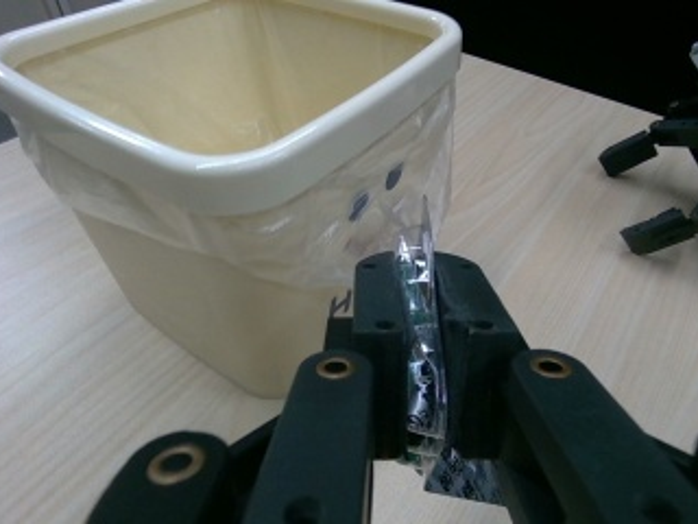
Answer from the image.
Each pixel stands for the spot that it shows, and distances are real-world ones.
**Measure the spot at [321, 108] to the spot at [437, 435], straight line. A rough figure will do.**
25 centimeters

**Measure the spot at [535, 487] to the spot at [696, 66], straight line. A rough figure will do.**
33 centimeters

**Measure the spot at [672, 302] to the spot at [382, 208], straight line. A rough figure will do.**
22 centimeters

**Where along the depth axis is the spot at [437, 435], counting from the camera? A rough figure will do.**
8 centimeters

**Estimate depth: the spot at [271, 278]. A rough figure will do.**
17 centimeters

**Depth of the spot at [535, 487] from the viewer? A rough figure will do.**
7 centimeters

